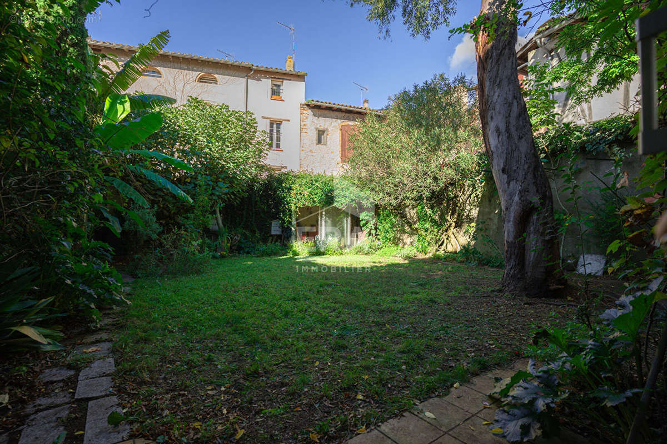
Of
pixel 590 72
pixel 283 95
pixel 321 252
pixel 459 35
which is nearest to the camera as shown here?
pixel 459 35

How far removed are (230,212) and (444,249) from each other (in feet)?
23.7

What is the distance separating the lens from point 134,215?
389 cm

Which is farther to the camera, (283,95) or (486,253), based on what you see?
(283,95)

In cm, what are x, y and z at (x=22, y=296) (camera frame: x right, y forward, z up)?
(-239, 229, -57)

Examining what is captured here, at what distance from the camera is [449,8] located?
20.0 ft

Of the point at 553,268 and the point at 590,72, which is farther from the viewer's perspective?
the point at 590,72

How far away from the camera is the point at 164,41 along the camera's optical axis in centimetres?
548

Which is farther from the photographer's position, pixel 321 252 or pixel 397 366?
pixel 321 252

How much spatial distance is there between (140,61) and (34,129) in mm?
3872

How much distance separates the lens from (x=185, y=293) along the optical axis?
4.43m

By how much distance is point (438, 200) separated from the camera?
352 inches

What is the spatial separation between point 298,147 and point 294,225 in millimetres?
6226

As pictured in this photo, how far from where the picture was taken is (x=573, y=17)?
3.71 m

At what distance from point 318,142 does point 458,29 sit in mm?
13075

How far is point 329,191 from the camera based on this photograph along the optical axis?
441 inches

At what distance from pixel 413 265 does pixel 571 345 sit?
5852 mm

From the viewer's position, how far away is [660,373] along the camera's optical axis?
1337mm

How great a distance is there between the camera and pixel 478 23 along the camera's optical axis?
329 centimetres

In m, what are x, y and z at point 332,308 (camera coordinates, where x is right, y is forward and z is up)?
(-0.01, 3.74, -1.10)

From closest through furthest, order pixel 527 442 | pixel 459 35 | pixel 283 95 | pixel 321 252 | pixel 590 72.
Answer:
pixel 527 442
pixel 459 35
pixel 590 72
pixel 321 252
pixel 283 95

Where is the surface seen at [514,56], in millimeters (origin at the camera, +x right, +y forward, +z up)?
(2601, 4270, 2377)

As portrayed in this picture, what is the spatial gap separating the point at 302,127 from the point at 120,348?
48.4 ft
